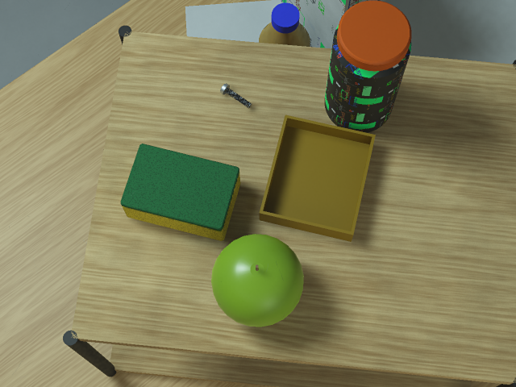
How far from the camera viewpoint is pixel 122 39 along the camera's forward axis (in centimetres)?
86.9

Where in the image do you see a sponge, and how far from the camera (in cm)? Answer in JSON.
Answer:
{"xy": [181, 192], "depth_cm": 76.4}

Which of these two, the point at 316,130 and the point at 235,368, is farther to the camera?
the point at 235,368

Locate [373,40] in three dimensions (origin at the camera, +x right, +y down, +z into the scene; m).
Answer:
(0.096, -0.127, 0.699)

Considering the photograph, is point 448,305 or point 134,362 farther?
point 134,362

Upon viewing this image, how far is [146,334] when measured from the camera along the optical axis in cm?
75.9

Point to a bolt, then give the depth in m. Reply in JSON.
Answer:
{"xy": [234, 95], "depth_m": 0.831}

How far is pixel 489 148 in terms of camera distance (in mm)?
818

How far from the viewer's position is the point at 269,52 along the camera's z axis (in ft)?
2.81

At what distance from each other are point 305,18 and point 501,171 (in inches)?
14.31

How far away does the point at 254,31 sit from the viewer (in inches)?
43.45

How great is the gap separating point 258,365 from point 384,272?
236mm

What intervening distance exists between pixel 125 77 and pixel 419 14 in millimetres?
450

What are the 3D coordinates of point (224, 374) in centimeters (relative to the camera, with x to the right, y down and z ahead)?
(-3.7, 20.2, 94.1)

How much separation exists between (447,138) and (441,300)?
0.16 meters

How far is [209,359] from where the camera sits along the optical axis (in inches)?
37.28

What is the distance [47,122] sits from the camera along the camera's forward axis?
106.2 centimetres

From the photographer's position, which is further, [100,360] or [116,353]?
[116,353]

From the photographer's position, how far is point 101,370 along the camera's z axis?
90.5 cm
